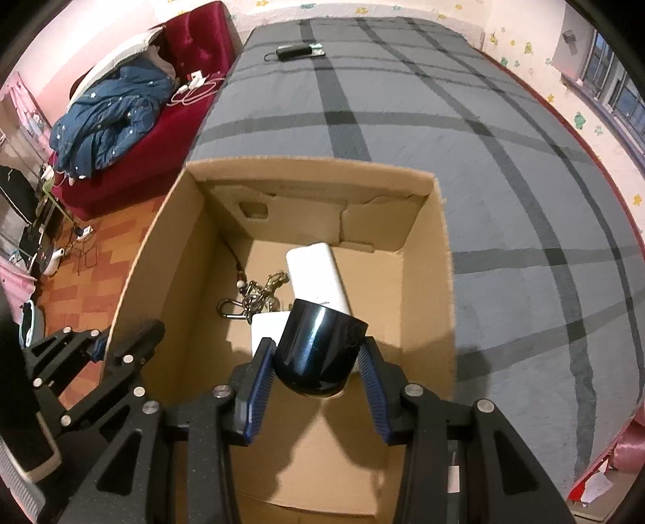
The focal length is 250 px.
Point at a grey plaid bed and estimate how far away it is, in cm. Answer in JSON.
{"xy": [403, 101], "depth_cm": 41.2}
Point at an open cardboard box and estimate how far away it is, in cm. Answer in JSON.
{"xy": [311, 171], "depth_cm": 18.3}
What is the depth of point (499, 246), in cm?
26.1
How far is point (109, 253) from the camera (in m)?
1.021
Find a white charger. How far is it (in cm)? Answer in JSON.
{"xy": [317, 278], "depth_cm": 23.9}
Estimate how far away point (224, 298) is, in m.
0.252
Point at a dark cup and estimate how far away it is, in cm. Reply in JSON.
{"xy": [321, 349], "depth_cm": 10.3}
